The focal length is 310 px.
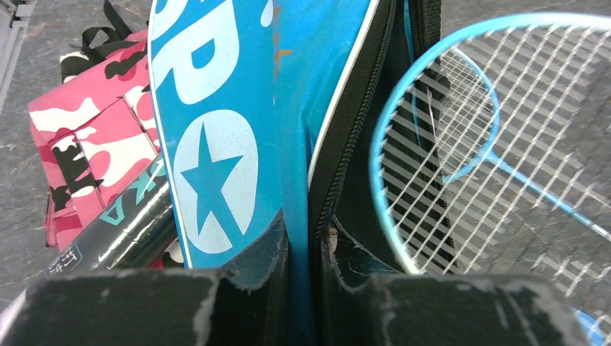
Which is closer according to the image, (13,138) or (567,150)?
(567,150)

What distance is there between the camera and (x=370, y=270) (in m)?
0.077

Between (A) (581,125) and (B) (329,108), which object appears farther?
(A) (581,125)

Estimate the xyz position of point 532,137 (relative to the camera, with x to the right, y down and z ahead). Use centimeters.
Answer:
(25.8, -4.3, 35.9)

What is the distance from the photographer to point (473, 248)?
0.326 metres

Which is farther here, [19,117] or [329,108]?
[19,117]

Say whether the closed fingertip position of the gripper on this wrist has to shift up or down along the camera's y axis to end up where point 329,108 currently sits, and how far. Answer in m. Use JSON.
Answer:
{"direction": "up", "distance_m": 0.042}

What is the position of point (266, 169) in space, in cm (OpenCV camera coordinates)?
(-2.4, -0.3, 17.0)

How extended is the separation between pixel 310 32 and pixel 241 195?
0.092m

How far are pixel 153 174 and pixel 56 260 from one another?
0.350 feet

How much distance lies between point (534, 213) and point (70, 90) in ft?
1.776

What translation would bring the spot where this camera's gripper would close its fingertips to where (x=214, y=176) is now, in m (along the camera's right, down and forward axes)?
(-0.055, -0.017, 0.035)

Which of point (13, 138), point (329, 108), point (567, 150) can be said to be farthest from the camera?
point (13, 138)

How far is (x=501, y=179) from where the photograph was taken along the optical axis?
0.346 meters

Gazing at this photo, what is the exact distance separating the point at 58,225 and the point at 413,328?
412 millimetres

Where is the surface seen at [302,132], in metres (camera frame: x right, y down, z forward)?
(-0.003, -0.015, 0.116)

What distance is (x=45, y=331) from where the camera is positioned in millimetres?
30

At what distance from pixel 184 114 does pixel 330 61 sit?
0.121 metres

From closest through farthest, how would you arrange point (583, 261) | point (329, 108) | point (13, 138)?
point (329, 108), point (583, 261), point (13, 138)

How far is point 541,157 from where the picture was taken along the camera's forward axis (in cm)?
35.1

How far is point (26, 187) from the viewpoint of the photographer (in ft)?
1.197

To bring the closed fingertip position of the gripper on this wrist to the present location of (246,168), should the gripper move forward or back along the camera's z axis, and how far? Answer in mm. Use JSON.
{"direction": "forward", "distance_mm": 27}

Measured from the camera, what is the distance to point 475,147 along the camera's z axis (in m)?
0.354

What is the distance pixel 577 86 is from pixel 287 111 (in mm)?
422

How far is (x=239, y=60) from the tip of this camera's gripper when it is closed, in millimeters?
105

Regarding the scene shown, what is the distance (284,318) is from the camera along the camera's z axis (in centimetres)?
8.2

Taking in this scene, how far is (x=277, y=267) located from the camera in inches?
3.11
